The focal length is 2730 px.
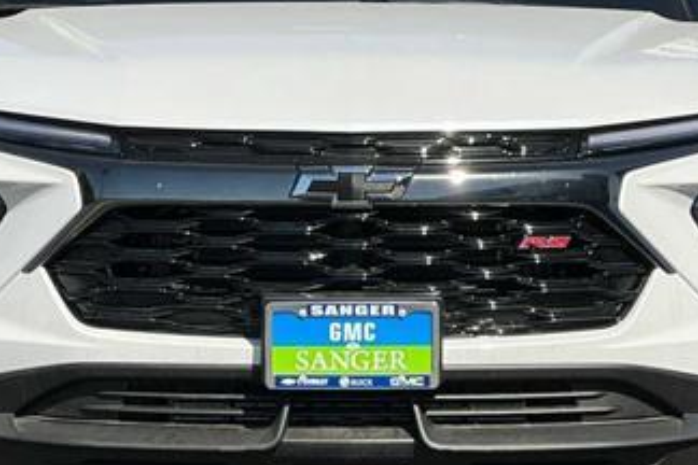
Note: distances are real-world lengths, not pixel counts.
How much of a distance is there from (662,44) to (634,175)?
2.49ft

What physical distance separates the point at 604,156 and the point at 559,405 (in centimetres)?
51

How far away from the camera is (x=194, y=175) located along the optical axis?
543cm

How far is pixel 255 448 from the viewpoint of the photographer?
5451 millimetres

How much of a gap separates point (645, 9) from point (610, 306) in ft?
4.46

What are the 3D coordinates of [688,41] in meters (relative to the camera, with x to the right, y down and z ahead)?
(0.78, -0.44, 6.25)

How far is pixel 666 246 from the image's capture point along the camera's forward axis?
18.1 ft

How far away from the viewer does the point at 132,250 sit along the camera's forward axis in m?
5.47

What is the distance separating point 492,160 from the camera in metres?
5.47

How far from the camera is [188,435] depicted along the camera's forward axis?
548 centimetres

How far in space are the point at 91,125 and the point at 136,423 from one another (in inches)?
23.9

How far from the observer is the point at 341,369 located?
540cm

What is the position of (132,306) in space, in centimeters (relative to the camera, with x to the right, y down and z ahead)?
(-43, 15, 547)

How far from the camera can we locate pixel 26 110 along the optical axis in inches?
219

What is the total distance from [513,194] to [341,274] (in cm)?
38

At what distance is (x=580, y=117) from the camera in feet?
18.1

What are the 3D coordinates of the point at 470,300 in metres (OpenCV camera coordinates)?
(0.24, 0.14, 5.49)

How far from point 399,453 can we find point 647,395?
516 millimetres
